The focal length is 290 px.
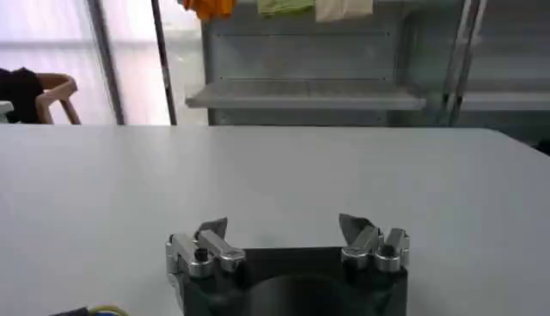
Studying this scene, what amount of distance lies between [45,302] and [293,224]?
20.1 centimetres

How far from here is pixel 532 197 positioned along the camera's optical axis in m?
0.32

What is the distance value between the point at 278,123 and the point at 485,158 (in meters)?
1.10

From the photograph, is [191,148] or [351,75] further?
[351,75]

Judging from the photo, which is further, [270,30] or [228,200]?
[270,30]

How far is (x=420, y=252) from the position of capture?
0.24 metres

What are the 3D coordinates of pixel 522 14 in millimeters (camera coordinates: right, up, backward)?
(1011, 620, -1172)

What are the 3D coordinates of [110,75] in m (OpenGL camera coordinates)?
(-1.013, 0.528, -1.701)

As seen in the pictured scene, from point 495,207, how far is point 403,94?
91.6 cm

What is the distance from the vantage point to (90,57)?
1699 millimetres

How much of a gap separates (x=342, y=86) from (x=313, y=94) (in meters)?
0.20

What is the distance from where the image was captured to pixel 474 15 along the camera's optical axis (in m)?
0.82

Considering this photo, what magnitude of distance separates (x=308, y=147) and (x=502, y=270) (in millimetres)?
297

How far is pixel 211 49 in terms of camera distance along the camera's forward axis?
1.36 metres

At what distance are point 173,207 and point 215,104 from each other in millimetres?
825

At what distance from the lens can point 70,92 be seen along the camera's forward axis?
1.45m

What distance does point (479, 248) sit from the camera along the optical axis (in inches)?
9.73

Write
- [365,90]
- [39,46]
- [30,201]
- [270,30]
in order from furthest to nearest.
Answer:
[39,46] > [270,30] > [365,90] > [30,201]

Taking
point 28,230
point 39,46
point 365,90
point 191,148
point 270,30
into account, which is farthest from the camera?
point 39,46

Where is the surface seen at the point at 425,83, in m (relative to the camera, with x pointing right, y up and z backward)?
(0.635, 0.344, -1.218)

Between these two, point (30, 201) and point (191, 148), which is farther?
point (191, 148)

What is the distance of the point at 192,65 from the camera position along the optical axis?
1561 mm

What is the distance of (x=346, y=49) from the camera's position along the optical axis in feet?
4.32
